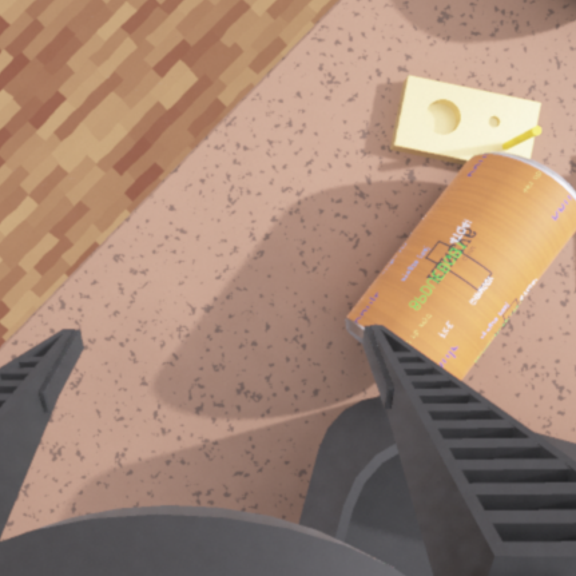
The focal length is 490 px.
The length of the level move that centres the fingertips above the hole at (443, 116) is 6.7 inches.
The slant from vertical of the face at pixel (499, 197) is 59°.
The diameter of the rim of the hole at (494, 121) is 0.3 inches.
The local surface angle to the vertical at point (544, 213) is 83°.
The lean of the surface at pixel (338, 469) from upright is 0°.
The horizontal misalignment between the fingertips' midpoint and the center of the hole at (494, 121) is 7.5 inches.
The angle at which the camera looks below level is 85°.
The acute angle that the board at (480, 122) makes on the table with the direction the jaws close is 12°.
